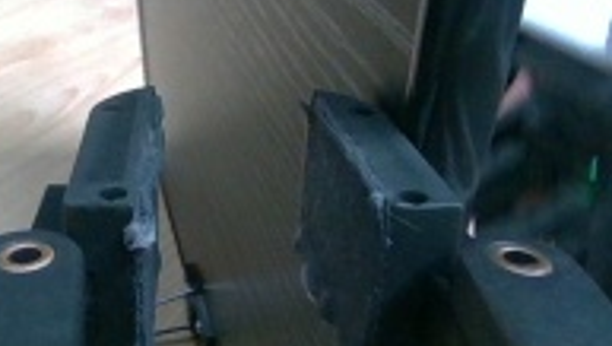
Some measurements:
In terms of distance to the camera, which is greater: the spot at (353,61) or the spot at (103,173)?
spot at (353,61)
In terms of distance to the camera, which is greater: the spot at (80,128) or the spot at (534,4)?
spot at (80,128)
In terms of distance to the camera, which is greater: the spot at (543,96) or the spot at (420,242)?
spot at (543,96)
How far is the spot at (394,198) to the spot at (103,173)? In mm, please.
34
